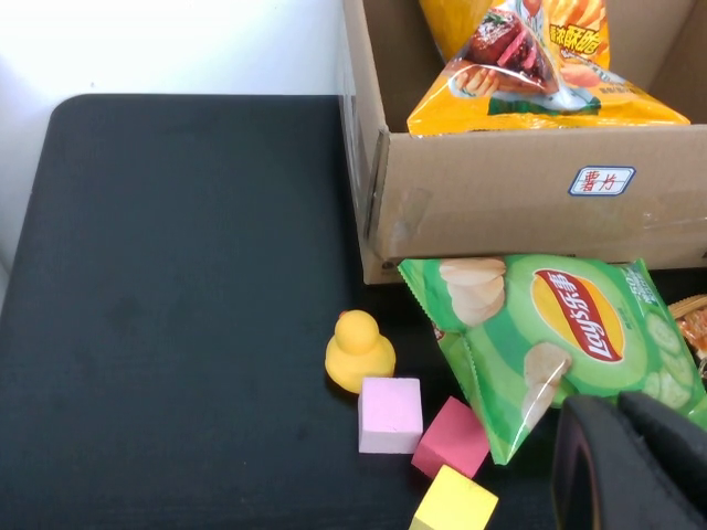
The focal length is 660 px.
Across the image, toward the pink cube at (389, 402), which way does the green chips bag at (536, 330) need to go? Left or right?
left
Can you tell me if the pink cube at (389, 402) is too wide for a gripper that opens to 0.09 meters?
no
